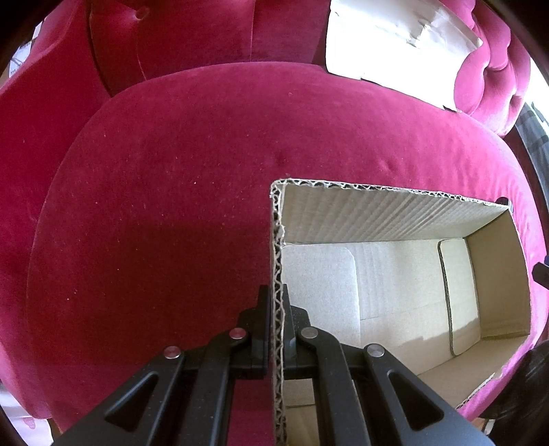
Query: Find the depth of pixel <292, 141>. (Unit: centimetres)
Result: The depth is 17.5 centimetres.
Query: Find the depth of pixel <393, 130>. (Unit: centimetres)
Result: The depth is 19.5 centimetres.
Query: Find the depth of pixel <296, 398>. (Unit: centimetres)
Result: The depth is 10.6 centimetres.
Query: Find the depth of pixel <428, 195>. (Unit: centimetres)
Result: The depth is 8.8 centimetres.
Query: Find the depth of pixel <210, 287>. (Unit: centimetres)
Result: The depth is 12.9 centimetres.
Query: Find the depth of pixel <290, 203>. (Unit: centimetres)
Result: The depth is 9.8 centimetres.
